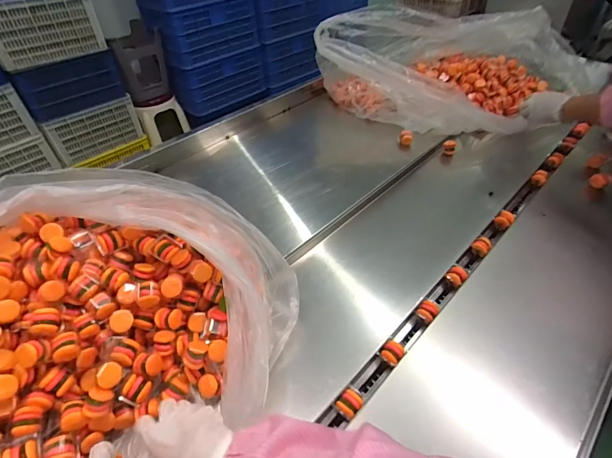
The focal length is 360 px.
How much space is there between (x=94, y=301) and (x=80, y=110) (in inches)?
69.55

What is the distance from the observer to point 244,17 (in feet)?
6.82

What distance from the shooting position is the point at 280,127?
1201mm

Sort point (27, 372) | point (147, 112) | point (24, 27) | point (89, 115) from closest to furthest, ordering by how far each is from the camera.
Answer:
point (27, 372)
point (24, 27)
point (89, 115)
point (147, 112)

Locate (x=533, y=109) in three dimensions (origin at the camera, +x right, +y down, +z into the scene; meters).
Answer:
(0.554, -0.291, 0.866)

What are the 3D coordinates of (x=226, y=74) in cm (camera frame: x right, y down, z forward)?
(-48.3, -94.3, 217.7)

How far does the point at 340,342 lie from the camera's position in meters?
1.06

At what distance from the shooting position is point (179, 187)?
1.917ft

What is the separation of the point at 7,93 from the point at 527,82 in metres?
2.11

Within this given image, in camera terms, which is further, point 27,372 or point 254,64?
point 254,64

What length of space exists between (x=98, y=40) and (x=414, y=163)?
1717 millimetres

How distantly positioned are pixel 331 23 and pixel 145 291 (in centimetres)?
81.5

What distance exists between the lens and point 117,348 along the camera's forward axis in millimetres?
475

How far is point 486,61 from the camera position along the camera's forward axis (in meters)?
1.06

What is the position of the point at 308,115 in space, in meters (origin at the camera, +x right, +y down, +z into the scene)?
(0.008, -0.363, 1.141)

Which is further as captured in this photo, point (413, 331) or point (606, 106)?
point (606, 106)

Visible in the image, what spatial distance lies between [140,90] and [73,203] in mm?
1855

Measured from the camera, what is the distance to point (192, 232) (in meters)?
0.51

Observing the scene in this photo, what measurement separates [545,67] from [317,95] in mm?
708

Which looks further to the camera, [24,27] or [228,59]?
[228,59]

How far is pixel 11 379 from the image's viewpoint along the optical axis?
0.43 meters

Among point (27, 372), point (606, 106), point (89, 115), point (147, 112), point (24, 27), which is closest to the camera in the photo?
point (27, 372)

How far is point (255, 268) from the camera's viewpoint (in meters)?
0.56
